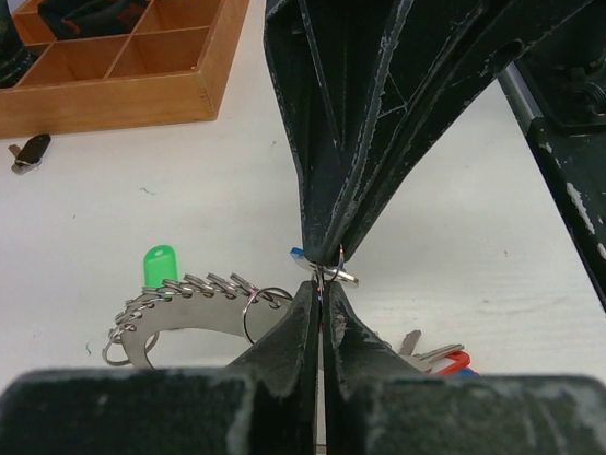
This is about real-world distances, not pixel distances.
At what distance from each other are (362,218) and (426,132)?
3.1cm

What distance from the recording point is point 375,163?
4.45 inches

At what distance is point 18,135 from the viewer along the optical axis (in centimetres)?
42.7

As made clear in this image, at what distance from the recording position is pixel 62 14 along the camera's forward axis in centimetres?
44.1

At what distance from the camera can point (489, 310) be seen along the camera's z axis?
0.242 metres

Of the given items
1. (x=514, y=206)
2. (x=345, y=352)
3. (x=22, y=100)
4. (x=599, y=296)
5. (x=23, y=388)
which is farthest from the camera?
(x=22, y=100)

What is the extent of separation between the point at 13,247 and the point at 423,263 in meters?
0.301

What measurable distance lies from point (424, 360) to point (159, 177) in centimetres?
25.6

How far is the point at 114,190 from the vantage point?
357 mm

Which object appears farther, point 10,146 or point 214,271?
point 10,146

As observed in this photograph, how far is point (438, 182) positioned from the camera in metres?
0.314

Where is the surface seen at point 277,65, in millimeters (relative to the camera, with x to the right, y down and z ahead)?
(-8, -50, 134)

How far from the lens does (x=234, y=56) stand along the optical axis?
0.480 meters

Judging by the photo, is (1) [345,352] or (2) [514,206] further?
(2) [514,206]

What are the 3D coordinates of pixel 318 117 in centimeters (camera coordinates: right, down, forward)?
(0.5, -3.4, 13.5)

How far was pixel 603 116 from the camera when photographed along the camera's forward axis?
323 millimetres

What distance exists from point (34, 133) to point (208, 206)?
0.222m

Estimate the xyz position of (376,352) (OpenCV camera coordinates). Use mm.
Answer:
(15, 25, 84)

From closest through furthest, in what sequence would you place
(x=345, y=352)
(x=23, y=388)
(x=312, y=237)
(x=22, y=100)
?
(x=23, y=388) → (x=345, y=352) → (x=312, y=237) → (x=22, y=100)

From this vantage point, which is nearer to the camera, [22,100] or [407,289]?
[407,289]

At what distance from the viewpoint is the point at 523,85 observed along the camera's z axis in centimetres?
37.2

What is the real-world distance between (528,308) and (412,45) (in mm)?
201

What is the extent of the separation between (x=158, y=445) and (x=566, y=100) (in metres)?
0.404
